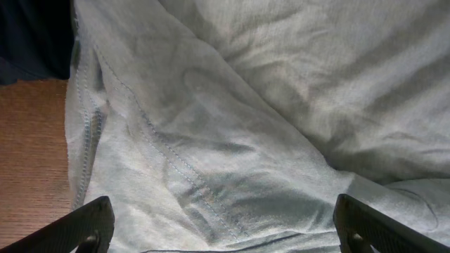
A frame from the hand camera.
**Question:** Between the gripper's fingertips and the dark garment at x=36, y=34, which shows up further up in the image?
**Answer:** The dark garment at x=36, y=34.

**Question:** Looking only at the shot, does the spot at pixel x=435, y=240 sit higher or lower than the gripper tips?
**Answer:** Lower.

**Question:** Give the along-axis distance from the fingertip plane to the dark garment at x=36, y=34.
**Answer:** About 4 cm.

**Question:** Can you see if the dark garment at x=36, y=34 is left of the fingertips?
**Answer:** Yes.

